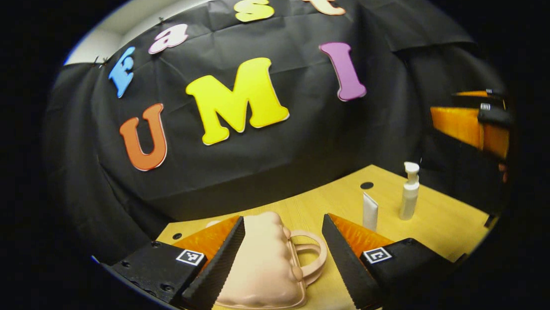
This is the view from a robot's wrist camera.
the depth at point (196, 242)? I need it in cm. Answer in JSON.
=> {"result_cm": 8.4}
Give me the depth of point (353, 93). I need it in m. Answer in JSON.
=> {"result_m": 0.545}
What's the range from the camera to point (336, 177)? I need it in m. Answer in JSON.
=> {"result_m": 0.634}
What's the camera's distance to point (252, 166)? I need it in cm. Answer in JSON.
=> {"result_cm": 57.0}
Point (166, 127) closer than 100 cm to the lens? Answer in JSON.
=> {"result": true}
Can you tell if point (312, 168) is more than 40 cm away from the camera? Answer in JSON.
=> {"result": true}
